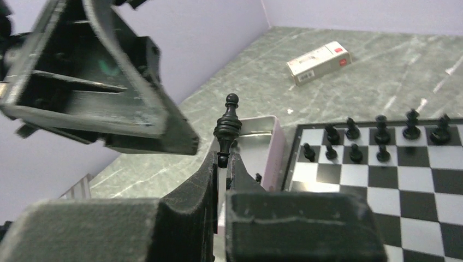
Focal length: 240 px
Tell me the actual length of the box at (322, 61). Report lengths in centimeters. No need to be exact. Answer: 11 centimetres.
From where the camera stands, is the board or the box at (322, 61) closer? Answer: The board.
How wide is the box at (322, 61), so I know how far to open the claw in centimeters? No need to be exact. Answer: 6 centimetres.
